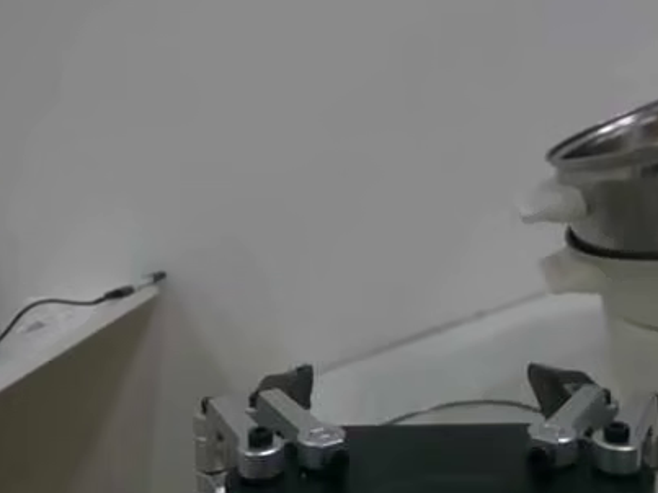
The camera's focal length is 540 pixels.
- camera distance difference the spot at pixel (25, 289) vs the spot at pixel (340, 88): 13 centimetres
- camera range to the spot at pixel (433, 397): 58 centimetres
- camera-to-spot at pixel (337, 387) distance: 72 centimetres
